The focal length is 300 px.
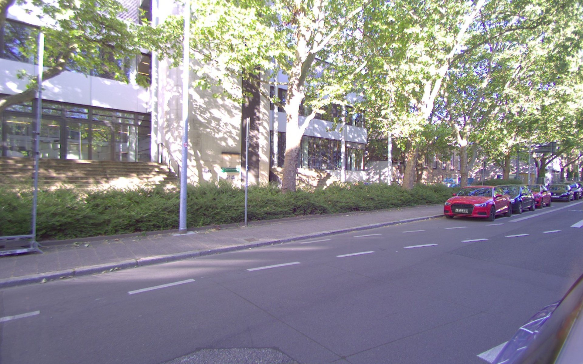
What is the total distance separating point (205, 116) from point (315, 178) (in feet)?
28.3

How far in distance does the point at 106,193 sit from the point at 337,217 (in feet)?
25.3

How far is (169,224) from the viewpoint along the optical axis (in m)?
8.10

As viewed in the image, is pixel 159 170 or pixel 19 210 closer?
pixel 19 210

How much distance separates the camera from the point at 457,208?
12531mm

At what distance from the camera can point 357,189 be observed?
597 inches

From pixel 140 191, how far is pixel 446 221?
1095 cm

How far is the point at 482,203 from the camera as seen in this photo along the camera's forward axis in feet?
39.8

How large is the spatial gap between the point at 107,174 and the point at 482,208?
52.1ft

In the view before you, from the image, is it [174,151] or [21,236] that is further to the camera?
[174,151]

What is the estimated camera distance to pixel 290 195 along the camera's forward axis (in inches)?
438

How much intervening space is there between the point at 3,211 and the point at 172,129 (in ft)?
35.9

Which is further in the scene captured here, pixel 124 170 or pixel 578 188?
pixel 578 188

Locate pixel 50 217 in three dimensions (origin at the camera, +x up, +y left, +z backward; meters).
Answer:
(-0.82, 5.10, -6.49)

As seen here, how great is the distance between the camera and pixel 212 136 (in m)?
17.3

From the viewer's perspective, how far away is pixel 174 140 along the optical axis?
1651 cm

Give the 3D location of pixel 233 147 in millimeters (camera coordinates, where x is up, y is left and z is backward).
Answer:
(1820, 3287, -18167)

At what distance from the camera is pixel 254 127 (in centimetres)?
1923

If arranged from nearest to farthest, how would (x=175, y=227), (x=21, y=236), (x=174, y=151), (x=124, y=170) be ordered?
(x=21, y=236)
(x=175, y=227)
(x=124, y=170)
(x=174, y=151)

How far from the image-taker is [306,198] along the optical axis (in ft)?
36.9

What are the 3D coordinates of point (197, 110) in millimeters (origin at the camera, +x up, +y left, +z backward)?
(3620, 5025, -16767)

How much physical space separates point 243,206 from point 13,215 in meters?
5.40

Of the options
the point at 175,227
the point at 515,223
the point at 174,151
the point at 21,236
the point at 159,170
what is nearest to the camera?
the point at 21,236
